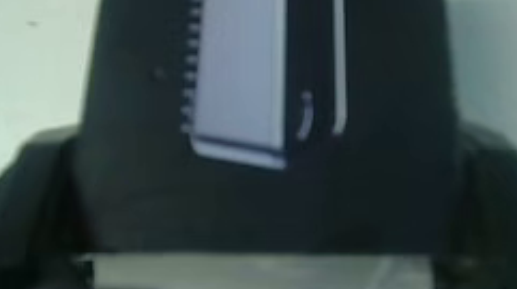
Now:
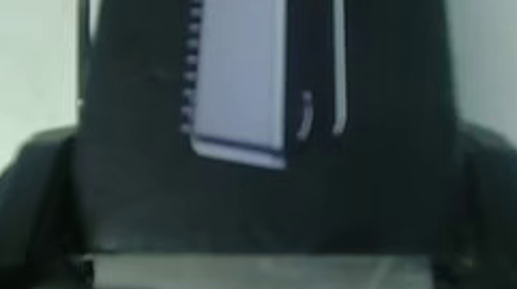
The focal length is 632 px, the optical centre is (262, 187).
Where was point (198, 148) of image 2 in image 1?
moved
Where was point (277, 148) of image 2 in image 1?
moved
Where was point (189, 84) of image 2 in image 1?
moved
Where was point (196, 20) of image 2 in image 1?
moved
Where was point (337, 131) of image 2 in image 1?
moved
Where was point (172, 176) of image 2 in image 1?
moved
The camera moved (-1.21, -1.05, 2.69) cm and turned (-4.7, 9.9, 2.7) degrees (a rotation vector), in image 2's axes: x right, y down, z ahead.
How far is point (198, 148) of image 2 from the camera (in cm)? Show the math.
In image 1: it moved, so can't triangulate
Depth by eye: about 9.4 cm
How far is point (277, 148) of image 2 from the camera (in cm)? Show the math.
In image 1: it moved, so can't triangulate
Depth by eye: about 9.4 cm
